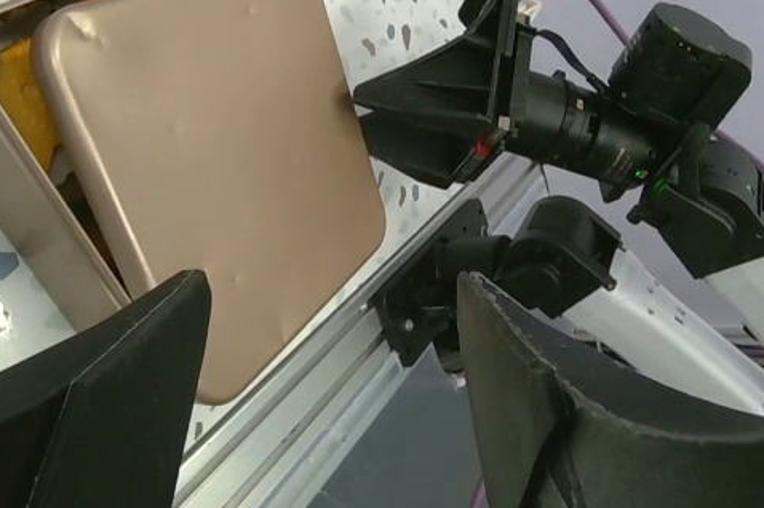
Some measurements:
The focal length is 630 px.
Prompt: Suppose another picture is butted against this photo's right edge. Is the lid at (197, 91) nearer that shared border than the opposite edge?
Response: no

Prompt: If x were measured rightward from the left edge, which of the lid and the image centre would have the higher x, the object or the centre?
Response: the centre

